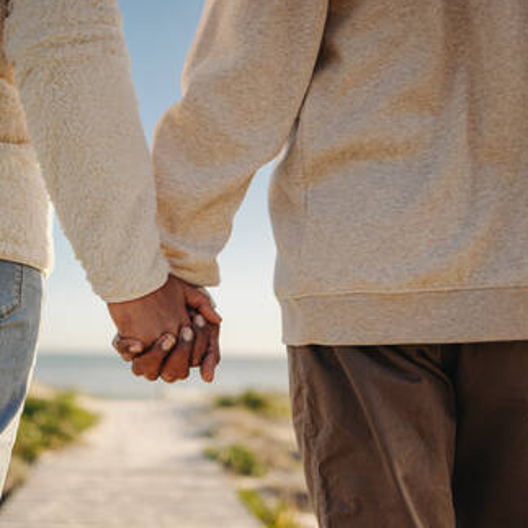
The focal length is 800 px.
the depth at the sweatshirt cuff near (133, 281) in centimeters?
roughly 91 cm
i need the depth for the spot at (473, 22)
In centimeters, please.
roughly 95 cm
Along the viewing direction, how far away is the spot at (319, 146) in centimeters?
roughly 98 cm
